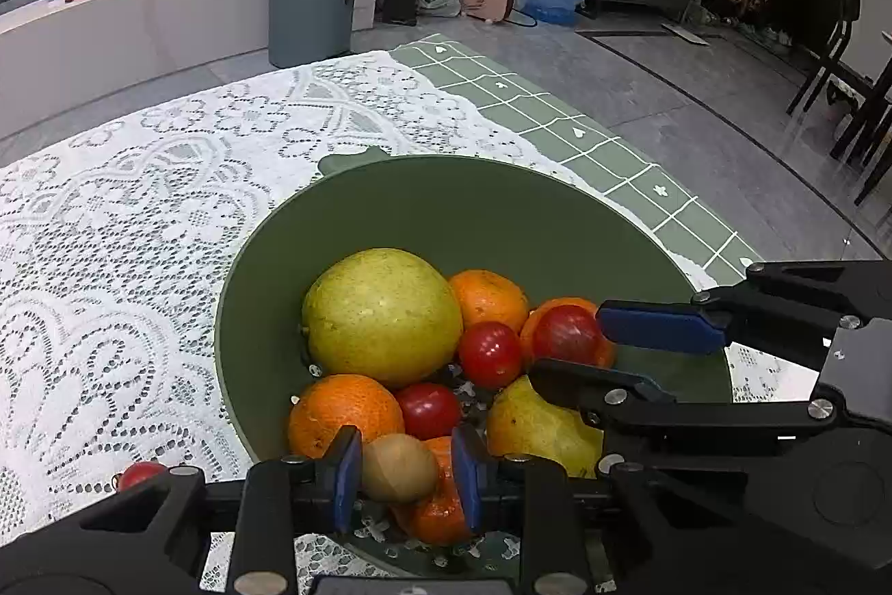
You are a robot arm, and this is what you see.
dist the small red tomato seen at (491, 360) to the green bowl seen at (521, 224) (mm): 80
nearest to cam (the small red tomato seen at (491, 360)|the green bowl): small red tomato
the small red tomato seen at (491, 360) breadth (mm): 27
